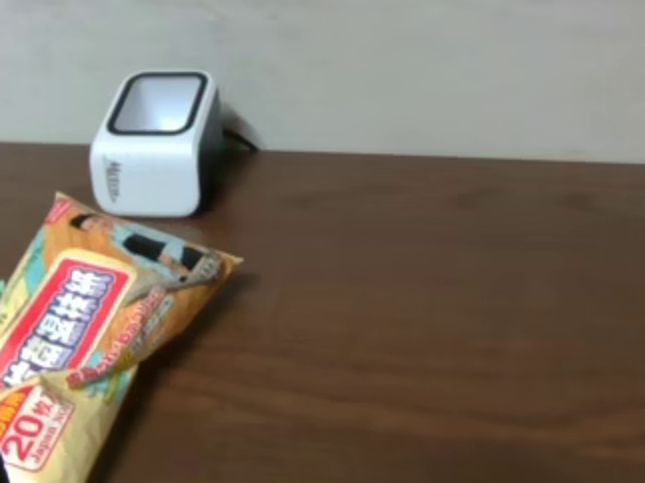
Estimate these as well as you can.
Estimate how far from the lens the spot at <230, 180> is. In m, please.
0.576
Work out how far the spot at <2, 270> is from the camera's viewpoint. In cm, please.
46.1
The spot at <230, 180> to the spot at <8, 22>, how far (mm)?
267
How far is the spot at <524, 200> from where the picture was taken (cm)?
51.8
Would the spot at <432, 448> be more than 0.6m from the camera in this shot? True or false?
False.
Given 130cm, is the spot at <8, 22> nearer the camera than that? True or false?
True.
